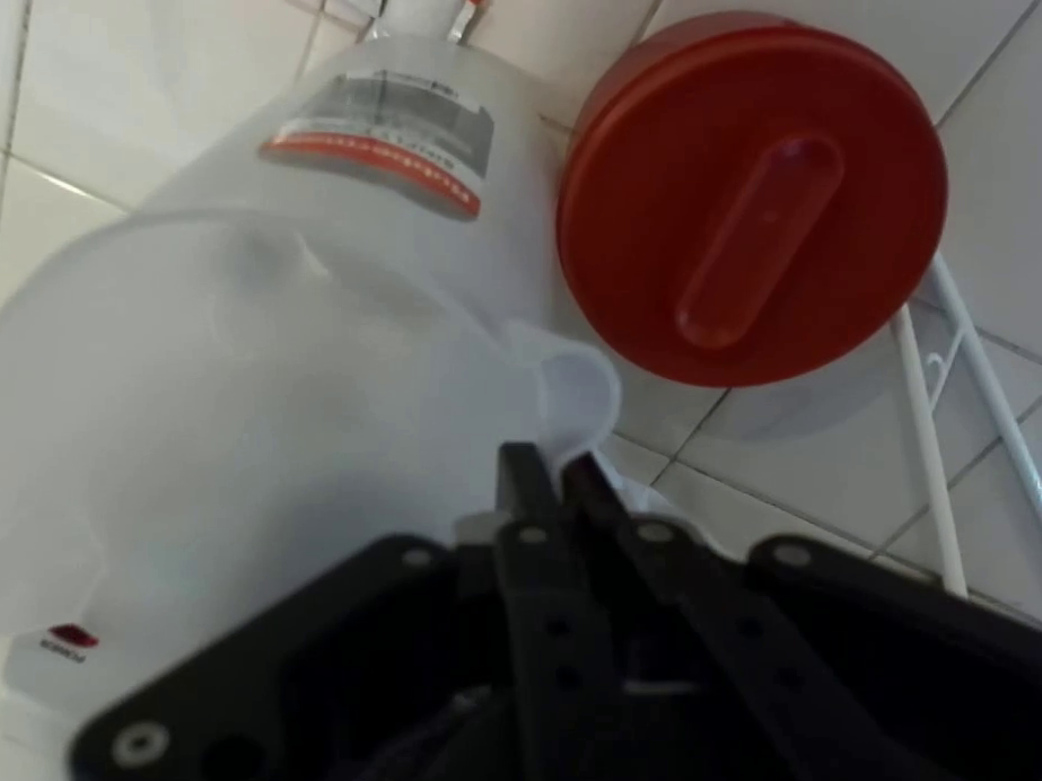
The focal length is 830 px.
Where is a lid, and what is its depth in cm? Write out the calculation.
Position in the image: (754, 182)
Endpoints: (569, 158), (934, 251)
Size in pixels = √((934 − 569)² + (251 − 158)²) = 377 px
Actual size ≈ 11.8 cm
Distance = focal length × actual size ÷ size in pixels = 830 × 11.8 ÷ 377 = 26.0 cm
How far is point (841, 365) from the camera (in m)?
0.355
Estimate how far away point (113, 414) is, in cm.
19.3
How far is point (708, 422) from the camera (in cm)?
38.0
